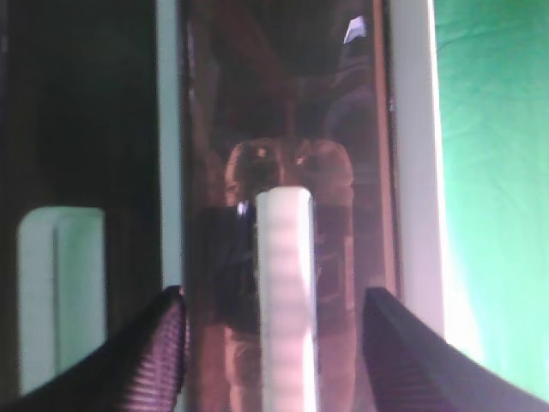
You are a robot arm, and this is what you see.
what's the real distance point (472, 201) to point (88, 117)
I need it in centimeters. Around 30.5 centimeters.
How far apart, point to point, are point (34, 165) and point (13, 87)? I need it in centimeters. Around 3.7 centimeters.
Guess how far point (462, 266) is from the lens. I need it in centimeters. Around 35.9 centimeters.
In this photo, does point (419, 330) lie less than 20 centimeters from the point the shot was taken from? Yes.
